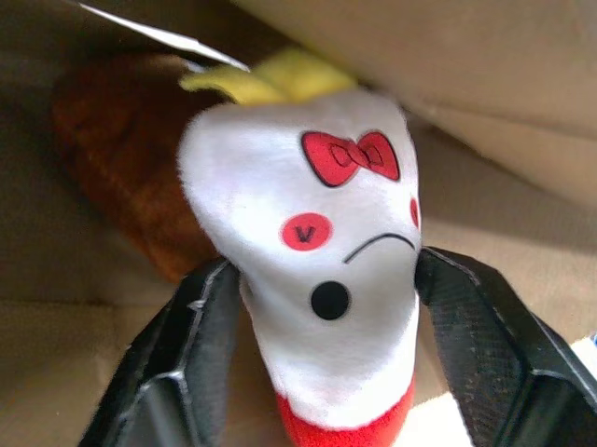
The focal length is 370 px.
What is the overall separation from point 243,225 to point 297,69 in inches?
1.65

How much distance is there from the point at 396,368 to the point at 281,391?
1.30 inches

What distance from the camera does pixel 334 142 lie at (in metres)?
0.09

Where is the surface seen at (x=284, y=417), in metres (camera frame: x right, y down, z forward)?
(-0.003, 0.060, 0.112)

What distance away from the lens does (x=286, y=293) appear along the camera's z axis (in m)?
0.09

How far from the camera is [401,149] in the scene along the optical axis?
0.10 m

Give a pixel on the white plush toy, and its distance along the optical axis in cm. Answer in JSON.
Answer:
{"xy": [308, 251], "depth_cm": 8.6}

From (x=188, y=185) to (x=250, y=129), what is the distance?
2.0cm

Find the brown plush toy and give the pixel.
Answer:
(120, 149)

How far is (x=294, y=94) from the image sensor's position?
0.09 meters

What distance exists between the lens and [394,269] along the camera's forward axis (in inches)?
3.58

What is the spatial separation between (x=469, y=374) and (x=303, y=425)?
54 millimetres

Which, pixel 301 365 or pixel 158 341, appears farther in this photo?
pixel 301 365

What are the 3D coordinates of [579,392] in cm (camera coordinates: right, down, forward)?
(4.4, 2.6, 5.6)

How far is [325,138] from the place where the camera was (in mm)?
86

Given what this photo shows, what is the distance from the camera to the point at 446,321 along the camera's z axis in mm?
87

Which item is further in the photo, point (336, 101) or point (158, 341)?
point (336, 101)

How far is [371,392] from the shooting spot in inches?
3.96
